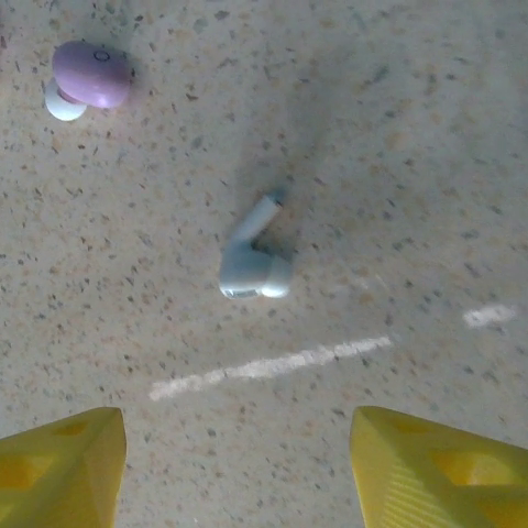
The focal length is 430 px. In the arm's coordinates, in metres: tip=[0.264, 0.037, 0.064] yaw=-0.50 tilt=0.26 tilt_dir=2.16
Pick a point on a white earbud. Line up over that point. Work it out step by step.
White earbud: at (254, 267)
Going straight down, the gripper lands at: (273, 319)
Gap right in the picture ≈ -0.004 m
Gap up in the picture ≈ 0.022 m
Picture right, in the arm's axes = (cos(yaw), sin(yaw)) = (cos(-0.50), sin(-0.50)) = (0.878, -0.479)
Picture up, in the arm's axes = (-sin(yaw), cos(yaw)) = (0.479, 0.878)
Move = gap right × picture right + gap up × picture up = -0.004 × (0.878, -0.479) + 0.022 × (0.479, 0.878) = (0.007, 0.021) m
Target = tip + move = (0.264, 0.037) + (0.007, 0.021) = (0.271, 0.058) m
Length of the move = √(0.007² + 0.021²) = 0.022 m
Lined up to begin with (within 0.02 m)? 0.022 ≥ 0.02, so no
